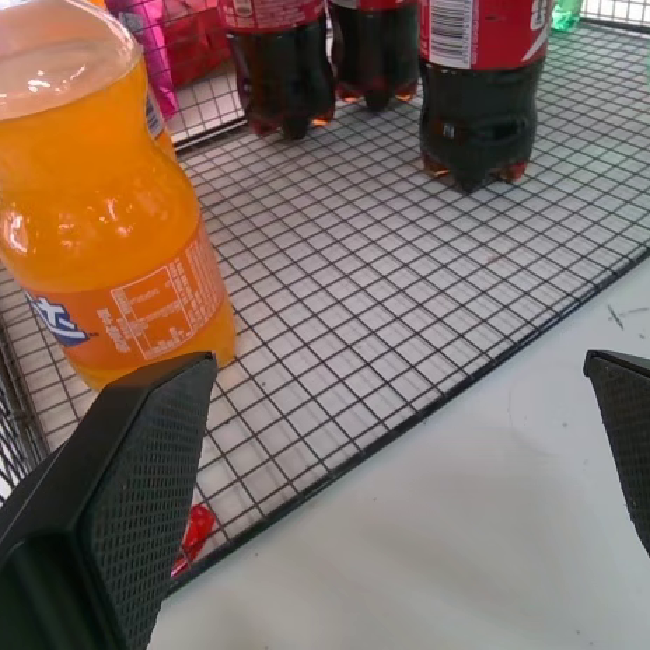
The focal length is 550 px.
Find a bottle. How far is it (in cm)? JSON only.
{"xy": [485, 25], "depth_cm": 23.2}
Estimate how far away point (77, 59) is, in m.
0.135
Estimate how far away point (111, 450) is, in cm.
6.6
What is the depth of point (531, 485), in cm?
17.5
